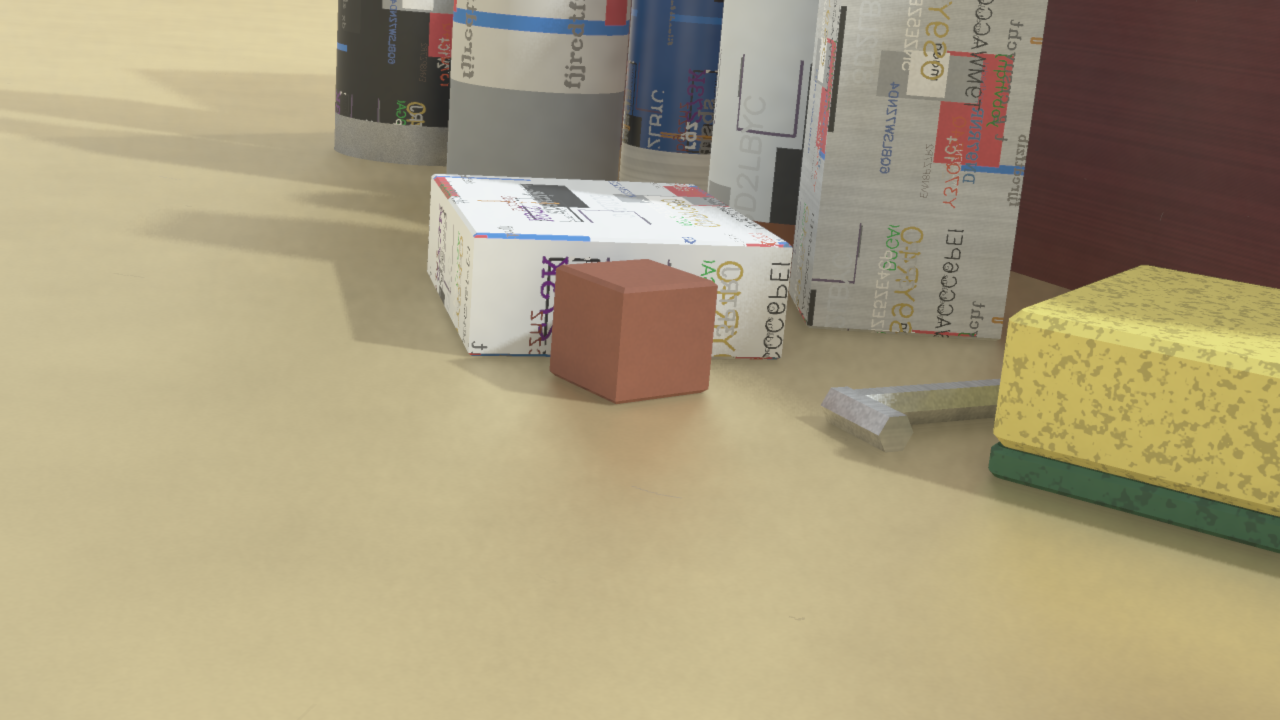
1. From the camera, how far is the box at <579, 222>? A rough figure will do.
37 cm
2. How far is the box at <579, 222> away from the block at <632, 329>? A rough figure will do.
5 cm
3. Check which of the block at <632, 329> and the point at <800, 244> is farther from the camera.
the point at <800, 244>
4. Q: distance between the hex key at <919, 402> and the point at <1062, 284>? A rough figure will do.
17 cm
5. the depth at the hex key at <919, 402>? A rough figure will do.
32 cm
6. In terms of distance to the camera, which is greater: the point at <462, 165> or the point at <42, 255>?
the point at <462, 165>
